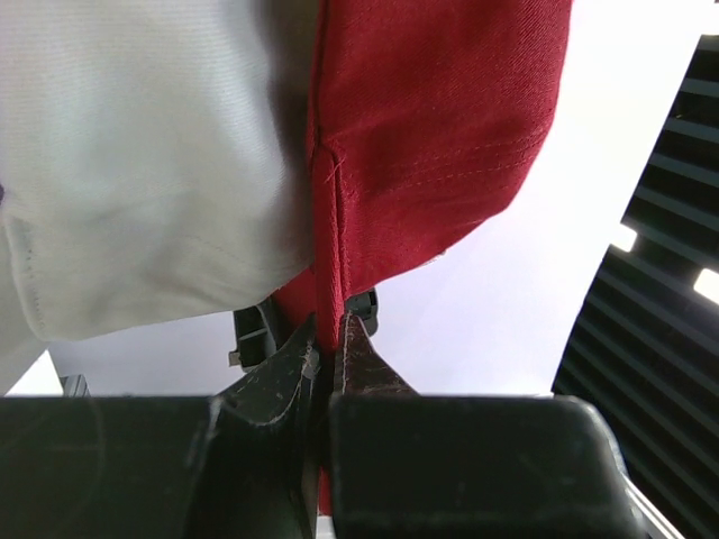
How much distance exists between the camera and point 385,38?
0.107 m

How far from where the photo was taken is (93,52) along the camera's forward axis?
7.6cm

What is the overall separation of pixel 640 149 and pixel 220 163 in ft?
2.904

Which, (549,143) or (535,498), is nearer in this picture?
(535,498)

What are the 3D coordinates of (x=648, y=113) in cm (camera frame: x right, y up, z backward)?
(50.1, 26.9, -73.4)

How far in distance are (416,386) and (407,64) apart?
825 millimetres

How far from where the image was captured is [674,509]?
1879 millimetres

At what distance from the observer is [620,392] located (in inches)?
83.90

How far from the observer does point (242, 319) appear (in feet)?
1.026

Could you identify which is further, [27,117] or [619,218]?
[619,218]

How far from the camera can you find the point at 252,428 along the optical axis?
43 millimetres

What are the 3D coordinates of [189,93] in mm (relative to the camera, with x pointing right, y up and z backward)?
(-30, 33, -81)

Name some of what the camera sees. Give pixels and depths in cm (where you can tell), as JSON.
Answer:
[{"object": "red fabric", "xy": [438, 124], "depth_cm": 13.1}, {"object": "white cap", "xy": [146, 167]}]

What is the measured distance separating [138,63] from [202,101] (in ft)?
0.039

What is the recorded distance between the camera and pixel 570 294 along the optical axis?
90.0 centimetres

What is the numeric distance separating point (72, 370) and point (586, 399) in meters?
2.442

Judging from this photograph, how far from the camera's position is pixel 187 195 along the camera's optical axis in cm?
9.8

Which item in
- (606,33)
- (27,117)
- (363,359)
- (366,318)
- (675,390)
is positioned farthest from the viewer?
(675,390)
